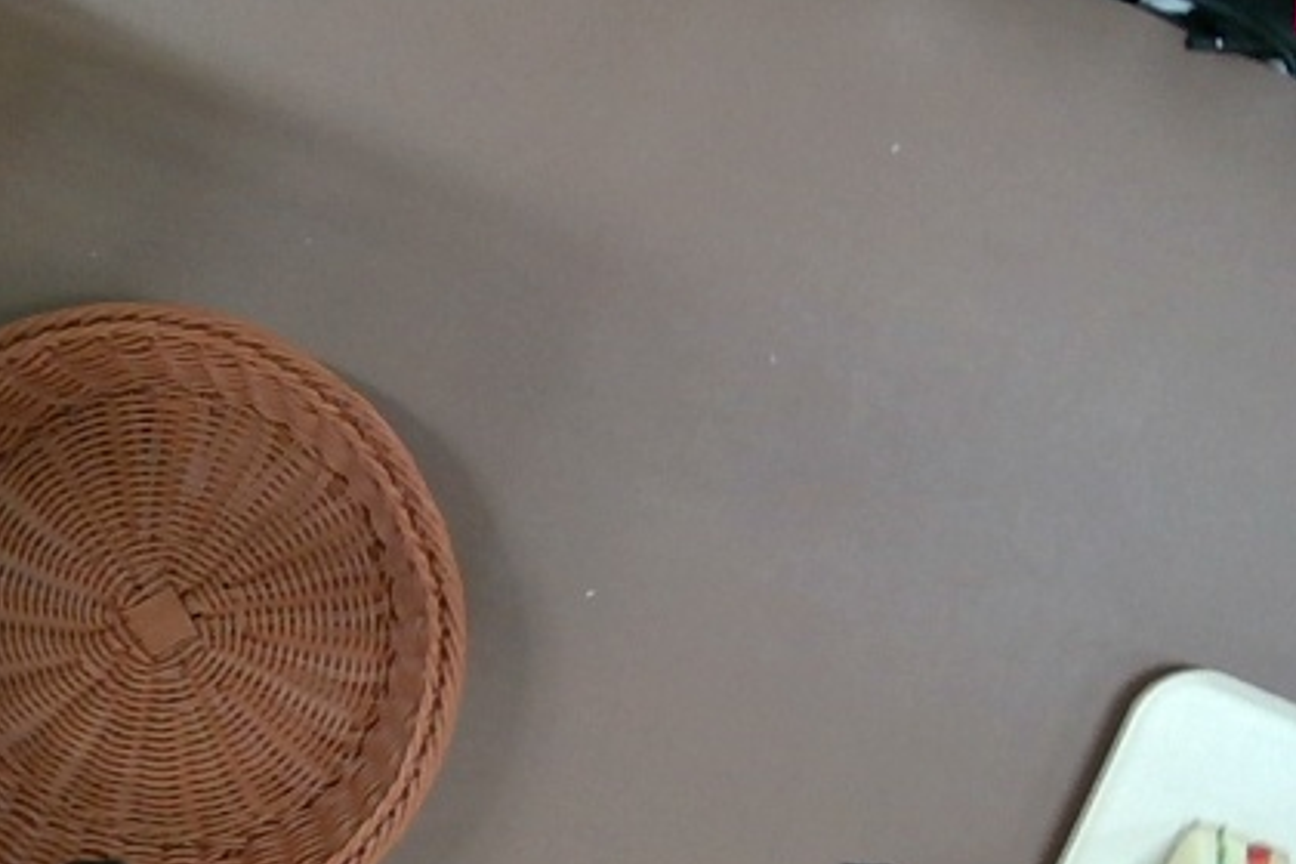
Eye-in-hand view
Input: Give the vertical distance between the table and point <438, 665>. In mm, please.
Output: about 59 mm
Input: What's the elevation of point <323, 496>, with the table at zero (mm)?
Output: about 19 mm
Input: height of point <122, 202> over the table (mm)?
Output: about 0 mm
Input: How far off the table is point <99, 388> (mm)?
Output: about 22 mm
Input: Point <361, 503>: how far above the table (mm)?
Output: about 21 mm
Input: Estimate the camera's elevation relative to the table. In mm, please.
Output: about 572 mm
